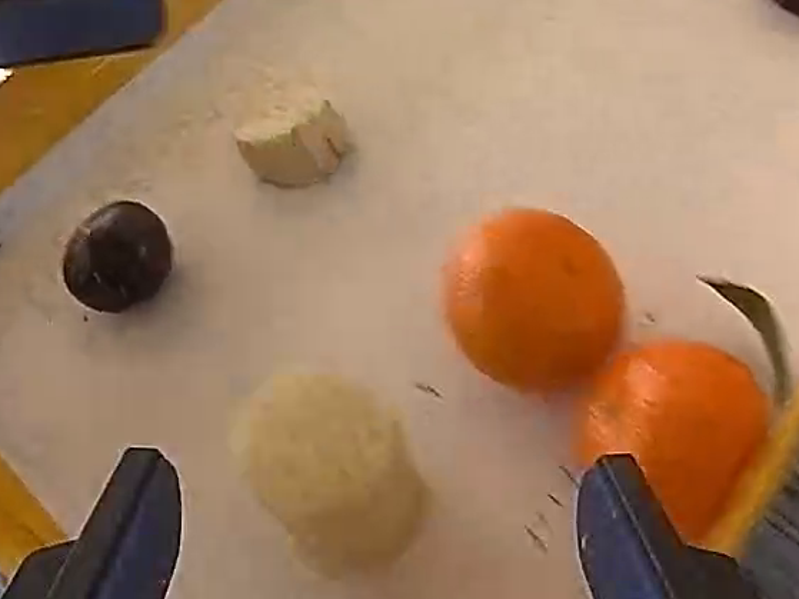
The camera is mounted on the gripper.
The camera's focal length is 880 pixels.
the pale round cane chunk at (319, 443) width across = 0.028 meters
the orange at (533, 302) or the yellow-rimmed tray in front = the orange
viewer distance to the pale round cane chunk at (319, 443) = 0.151 meters
